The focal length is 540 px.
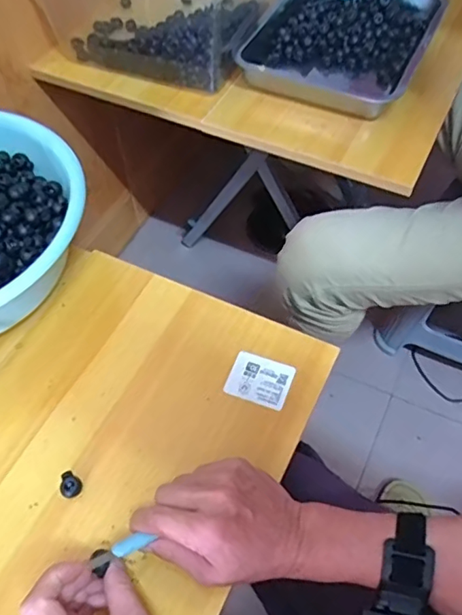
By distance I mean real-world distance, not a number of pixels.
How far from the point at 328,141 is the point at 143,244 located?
0.63 metres

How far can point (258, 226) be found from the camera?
120.4cm

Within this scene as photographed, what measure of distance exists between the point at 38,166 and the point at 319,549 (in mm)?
488

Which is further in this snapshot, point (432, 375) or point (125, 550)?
point (432, 375)

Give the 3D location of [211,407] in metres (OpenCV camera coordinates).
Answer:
(-0.018, 0.095, 0.504)

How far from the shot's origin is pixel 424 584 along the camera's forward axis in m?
0.37

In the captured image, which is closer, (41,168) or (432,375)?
(41,168)

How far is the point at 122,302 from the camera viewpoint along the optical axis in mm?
571

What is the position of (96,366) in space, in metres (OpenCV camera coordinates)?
(-0.131, 0.059, 0.526)

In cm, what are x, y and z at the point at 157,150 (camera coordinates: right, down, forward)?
(-14.3, -30.6, 108.1)

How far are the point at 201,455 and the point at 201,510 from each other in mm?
92

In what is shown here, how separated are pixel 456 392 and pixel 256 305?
46.7 cm

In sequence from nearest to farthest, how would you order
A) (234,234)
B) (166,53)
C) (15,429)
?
(15,429), (166,53), (234,234)

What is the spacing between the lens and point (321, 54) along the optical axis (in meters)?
0.80

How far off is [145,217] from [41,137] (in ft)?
2.18

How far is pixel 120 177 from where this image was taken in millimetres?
1150

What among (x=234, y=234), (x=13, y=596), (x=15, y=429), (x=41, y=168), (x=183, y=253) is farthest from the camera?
(x=234, y=234)

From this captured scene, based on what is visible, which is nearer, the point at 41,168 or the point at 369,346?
the point at 41,168

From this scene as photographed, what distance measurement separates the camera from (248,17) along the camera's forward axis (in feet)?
2.56

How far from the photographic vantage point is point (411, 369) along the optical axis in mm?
1039

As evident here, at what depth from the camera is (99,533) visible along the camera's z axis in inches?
17.13

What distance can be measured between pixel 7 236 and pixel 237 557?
1.167ft

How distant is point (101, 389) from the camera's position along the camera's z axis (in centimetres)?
51.1
